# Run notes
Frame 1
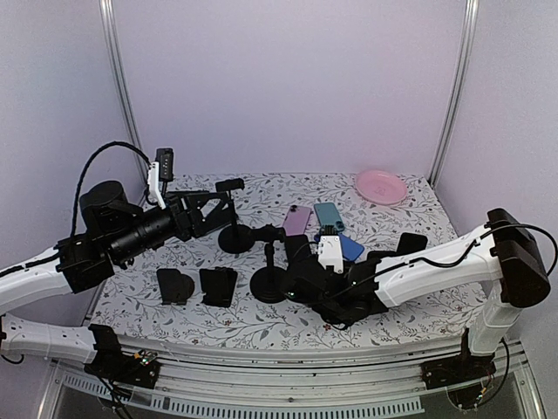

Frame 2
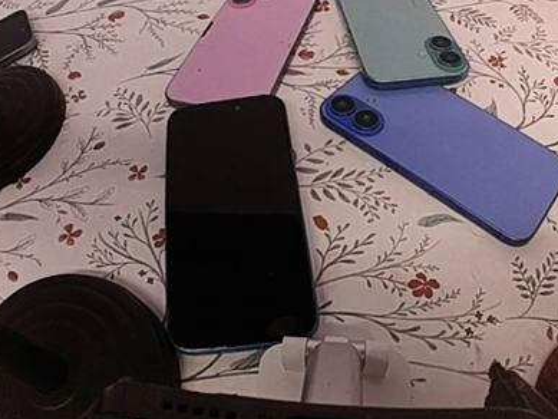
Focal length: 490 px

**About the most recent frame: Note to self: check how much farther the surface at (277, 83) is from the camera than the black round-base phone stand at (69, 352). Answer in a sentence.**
It's 9.8 centimeters deeper.

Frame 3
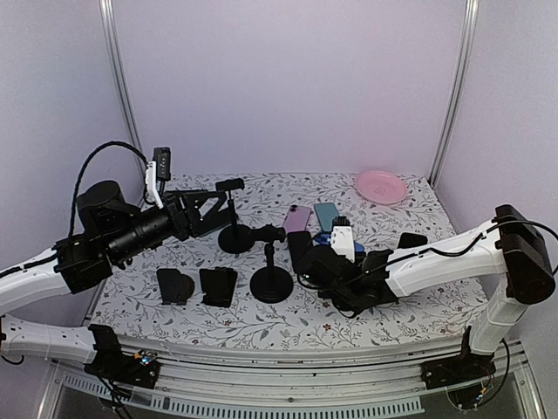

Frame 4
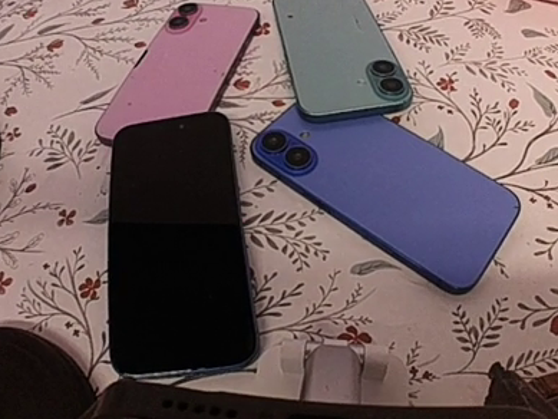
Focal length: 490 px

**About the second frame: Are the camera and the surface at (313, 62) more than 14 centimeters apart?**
Yes

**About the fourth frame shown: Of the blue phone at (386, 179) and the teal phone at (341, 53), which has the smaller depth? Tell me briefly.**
Should be the blue phone.

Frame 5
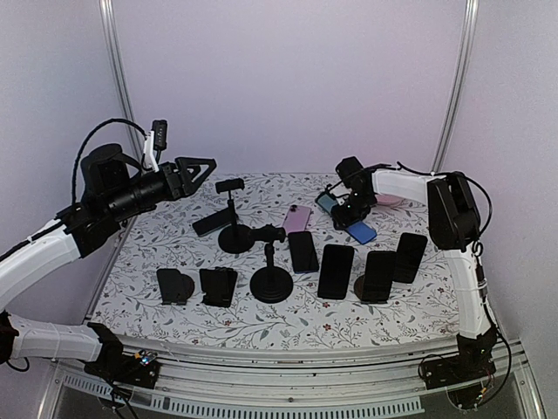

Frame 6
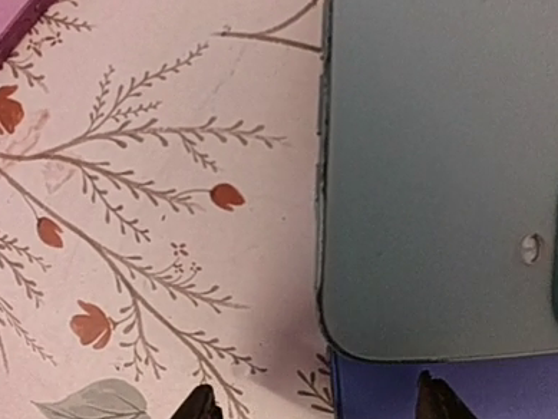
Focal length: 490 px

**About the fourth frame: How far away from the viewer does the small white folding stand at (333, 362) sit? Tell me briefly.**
Maybe 17.8 centimeters.

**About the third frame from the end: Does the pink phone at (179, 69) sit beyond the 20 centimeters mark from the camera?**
Yes

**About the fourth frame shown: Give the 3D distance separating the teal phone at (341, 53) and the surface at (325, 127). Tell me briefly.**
Just about 6.1 centimeters.

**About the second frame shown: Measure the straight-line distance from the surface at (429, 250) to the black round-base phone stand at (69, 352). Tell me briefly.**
Somewhere around 18.2 centimeters.

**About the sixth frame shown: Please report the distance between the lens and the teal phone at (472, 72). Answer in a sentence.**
I'd say 8.5 centimeters.

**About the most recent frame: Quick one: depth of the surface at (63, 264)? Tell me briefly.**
Looks like 10.9 centimeters.

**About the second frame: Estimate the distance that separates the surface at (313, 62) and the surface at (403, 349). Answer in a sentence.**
It's about 19.9 centimeters.

